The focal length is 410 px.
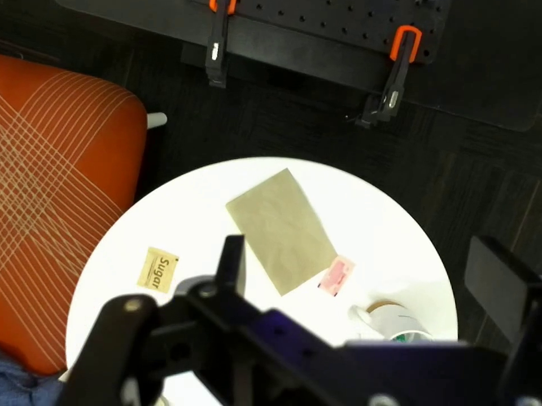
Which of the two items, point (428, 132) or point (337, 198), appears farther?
point (428, 132)

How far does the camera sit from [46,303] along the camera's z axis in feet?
2.878

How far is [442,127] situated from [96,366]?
4.731 feet

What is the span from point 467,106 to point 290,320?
49.4cm

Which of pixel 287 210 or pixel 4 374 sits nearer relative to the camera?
pixel 287 210

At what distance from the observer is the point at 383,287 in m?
0.638

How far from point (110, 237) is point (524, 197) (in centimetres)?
137.1

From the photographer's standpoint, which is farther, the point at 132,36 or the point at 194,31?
the point at 132,36

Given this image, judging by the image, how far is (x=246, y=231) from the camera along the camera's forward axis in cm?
61.1

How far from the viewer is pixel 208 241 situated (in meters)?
0.610

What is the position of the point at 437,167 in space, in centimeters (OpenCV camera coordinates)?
(55.8, -12.0, 138.2)

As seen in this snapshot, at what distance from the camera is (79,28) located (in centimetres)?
126.1

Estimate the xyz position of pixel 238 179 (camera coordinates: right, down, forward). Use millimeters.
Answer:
(-47, -35, 599)

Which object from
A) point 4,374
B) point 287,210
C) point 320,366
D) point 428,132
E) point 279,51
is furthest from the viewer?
point 428,132

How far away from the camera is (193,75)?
129.5cm

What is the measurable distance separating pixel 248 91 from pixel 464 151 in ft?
2.442

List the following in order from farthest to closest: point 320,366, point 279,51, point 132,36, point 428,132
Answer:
1. point 428,132
2. point 132,36
3. point 279,51
4. point 320,366

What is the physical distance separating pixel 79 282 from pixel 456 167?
1214mm

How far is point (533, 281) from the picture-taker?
0.124 m

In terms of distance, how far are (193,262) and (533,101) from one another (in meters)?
0.497

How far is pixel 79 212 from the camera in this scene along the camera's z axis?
85.5 centimetres

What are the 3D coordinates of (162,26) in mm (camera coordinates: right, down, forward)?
(-127, -209, 491)

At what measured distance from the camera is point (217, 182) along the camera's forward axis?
0.598m
